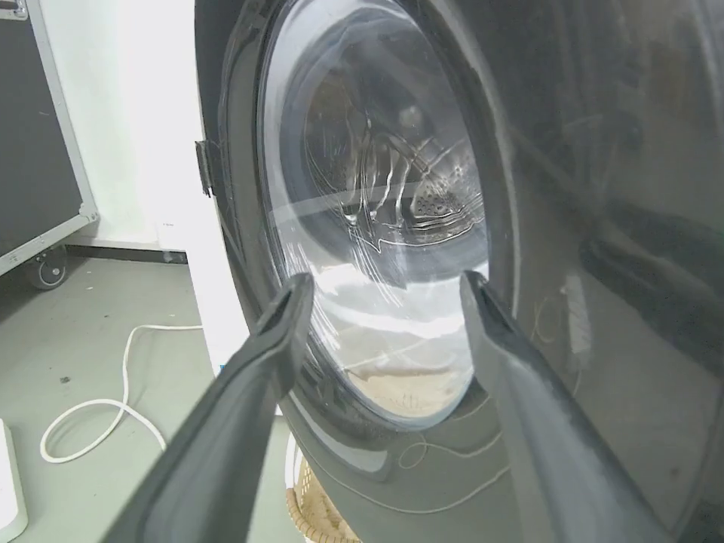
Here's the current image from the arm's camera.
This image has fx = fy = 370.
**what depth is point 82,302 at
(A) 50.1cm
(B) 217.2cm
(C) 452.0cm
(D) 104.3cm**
D

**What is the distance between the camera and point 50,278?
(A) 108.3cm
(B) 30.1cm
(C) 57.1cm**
A

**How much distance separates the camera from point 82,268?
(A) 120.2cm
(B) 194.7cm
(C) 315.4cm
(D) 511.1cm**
A

